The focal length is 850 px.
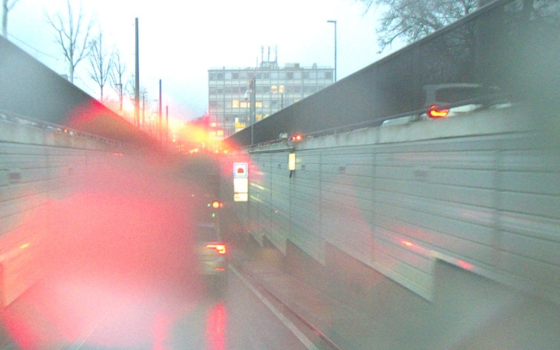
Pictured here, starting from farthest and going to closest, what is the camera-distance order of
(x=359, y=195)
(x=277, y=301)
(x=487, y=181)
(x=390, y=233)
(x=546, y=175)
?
1. (x=277, y=301)
2. (x=359, y=195)
3. (x=390, y=233)
4. (x=487, y=181)
5. (x=546, y=175)

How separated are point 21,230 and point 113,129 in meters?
16.3

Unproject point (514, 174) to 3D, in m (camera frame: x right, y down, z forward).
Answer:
(2.04, 0.00, 7.63)

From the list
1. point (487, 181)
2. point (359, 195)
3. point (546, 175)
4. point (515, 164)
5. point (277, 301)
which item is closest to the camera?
point (546, 175)

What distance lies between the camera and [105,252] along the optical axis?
2073cm

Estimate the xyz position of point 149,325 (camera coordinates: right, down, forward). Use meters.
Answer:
(-2.69, 2.97, 17.24)

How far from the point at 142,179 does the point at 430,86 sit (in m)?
27.1

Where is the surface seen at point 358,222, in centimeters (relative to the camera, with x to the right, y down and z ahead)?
(131, 77, 1433)

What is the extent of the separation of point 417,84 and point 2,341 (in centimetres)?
619

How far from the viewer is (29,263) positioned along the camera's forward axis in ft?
34.0

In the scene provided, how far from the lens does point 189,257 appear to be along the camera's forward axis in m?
17.5

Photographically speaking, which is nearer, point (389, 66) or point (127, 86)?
point (389, 66)

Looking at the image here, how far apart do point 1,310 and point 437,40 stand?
5.98 meters

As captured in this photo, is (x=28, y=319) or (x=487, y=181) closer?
(x=487, y=181)

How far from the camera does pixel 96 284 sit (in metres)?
17.8

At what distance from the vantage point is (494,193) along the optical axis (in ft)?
26.6

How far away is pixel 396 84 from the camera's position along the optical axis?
1262 centimetres

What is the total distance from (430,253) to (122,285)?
8.78 metres

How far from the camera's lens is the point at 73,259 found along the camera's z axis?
46.4ft

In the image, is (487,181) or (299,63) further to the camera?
(299,63)

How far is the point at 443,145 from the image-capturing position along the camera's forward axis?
31.8 feet

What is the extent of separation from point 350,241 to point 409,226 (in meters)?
4.07

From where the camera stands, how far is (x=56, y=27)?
26.6m
